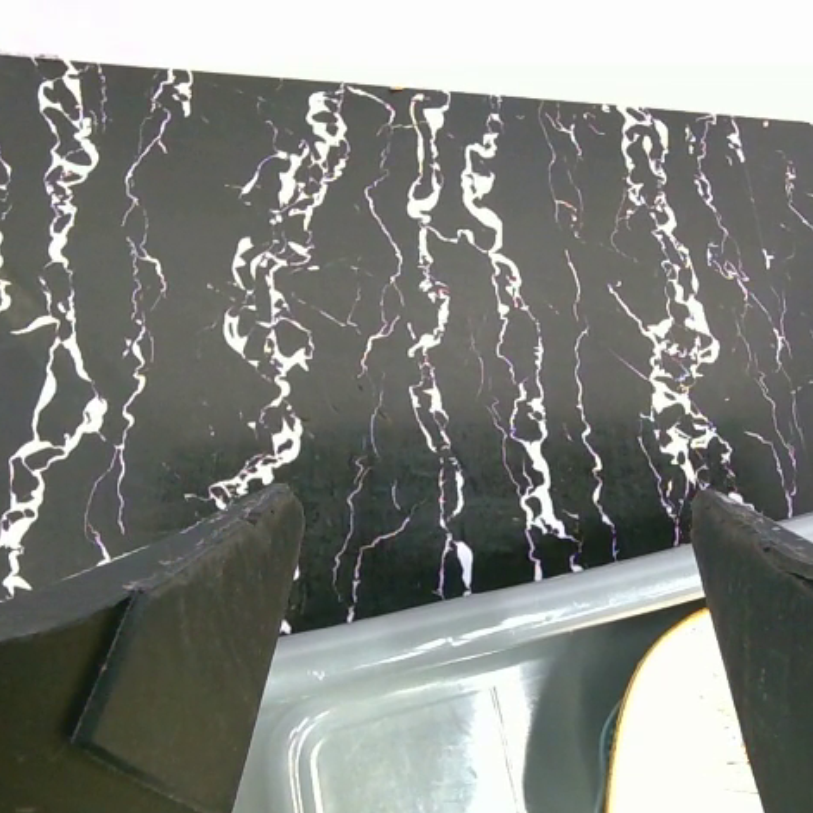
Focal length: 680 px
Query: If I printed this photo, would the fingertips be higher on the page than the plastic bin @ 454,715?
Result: Yes.
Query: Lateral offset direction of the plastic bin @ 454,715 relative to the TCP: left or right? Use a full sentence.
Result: Compared with the jaws, the plastic bin @ 454,715 is off to the left.
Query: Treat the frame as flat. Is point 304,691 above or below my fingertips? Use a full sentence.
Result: In the frame, point 304,691 is below the fingertips.
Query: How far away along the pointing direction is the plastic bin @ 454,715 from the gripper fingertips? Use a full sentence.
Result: Counting only the direction the gripper points, the plastic bin @ 454,715 is ahead of the jaw tips by 3.2 centimetres.
